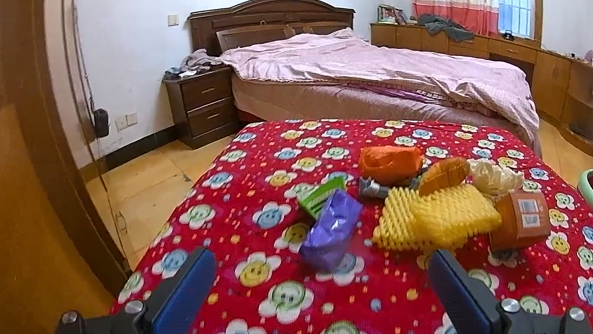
Prompt: Tell me the distance between the camera and the dark nightstand @ (201, 100). Round it. Reply in plain English.
Response: In this image, the depth of the dark nightstand @ (201, 100) is roughly 66 inches.

Prompt: distance camera the purple wrapper @ (326, 244)
Round it. Reply in plain English.
Response: The camera is separated from the purple wrapper @ (326, 244) by 9 inches.

Prompt: is the purple wrapper @ (326, 244) over 0.7 inches wide
Reply YES or NO.
Response: YES.

